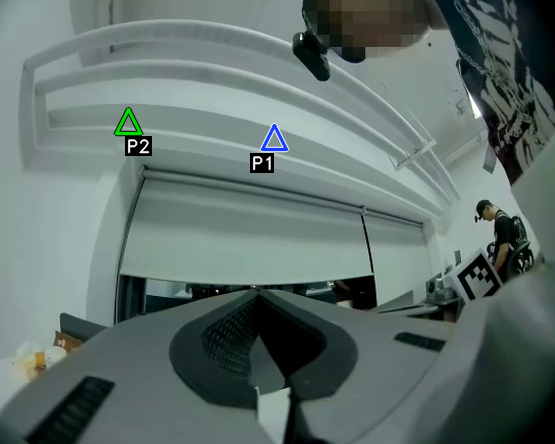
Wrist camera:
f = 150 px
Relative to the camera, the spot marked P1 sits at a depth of 85.8 centimeters.
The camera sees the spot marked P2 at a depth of 53.1 centimeters.
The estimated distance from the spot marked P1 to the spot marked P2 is 88.7 centimeters.
